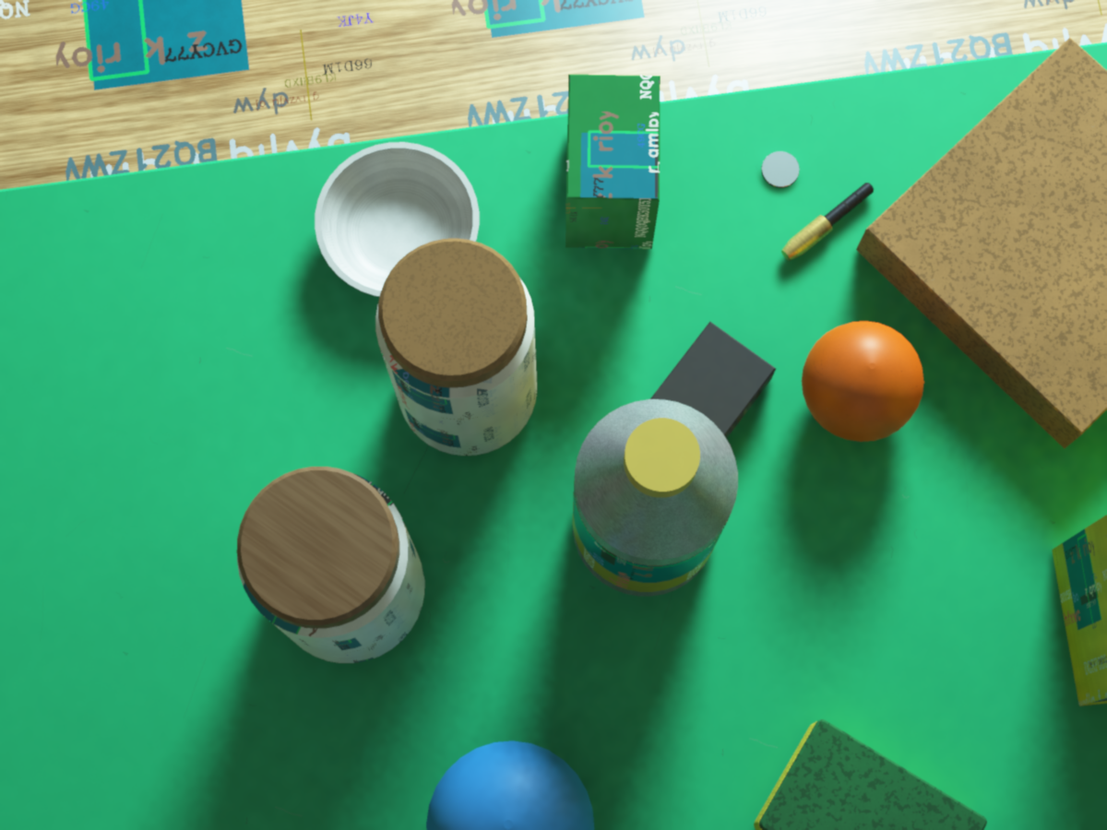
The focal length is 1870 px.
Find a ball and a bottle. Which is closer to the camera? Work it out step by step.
Ball: pixel (862, 381), depth ≈ 85.2 cm
Bottle: pixel (651, 496), depth ≈ 75.0 cm
Compare the depths: 75.0 < 85.2
Closer: bottle
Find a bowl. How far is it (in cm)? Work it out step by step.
Pixel: (390, 210)
Edge pixels: (321, 250), (462, 171)
Size in pixels = sqrt((462 - 321)^2 + (250 - 171)^2) = 162 px
Real size ≈ 7.9 cm
Distance from the camera = focal length * real size / size in pixels = 1870 * 7.9 / 162 = 91.2 cm
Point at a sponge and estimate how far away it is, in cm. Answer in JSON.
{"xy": [856, 791], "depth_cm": 83.5}
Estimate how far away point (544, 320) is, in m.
0.918
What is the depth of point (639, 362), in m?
0.912
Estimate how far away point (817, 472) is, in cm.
89.9
